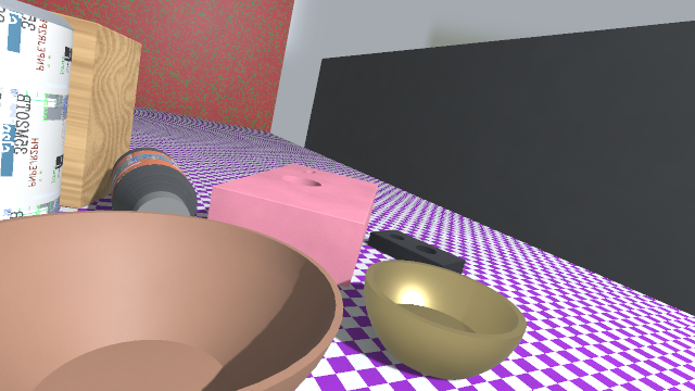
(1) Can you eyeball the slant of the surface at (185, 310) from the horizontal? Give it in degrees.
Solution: 51
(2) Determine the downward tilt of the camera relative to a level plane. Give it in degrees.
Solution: 10
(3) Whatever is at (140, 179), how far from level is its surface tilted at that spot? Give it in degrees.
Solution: 43
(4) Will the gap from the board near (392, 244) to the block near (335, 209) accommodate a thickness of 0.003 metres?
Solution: Yes
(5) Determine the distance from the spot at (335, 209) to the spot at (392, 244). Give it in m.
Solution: 0.089
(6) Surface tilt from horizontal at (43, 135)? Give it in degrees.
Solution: 90
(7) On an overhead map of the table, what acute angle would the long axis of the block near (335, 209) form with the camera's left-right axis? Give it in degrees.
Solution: 83
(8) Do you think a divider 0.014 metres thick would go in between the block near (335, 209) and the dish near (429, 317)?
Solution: Yes
